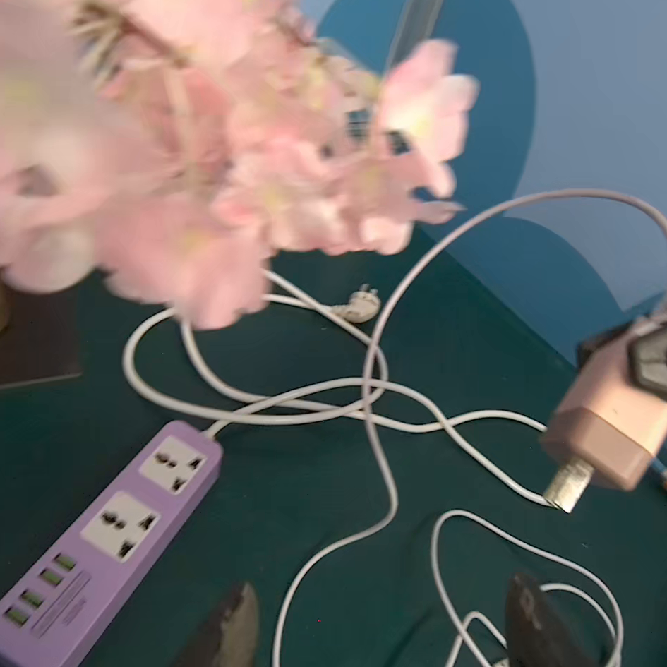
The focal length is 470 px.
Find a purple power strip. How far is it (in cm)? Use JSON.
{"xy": [43, 627], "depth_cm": 25.3}
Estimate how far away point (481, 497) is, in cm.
44.2
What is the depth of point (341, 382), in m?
0.464
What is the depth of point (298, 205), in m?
0.124
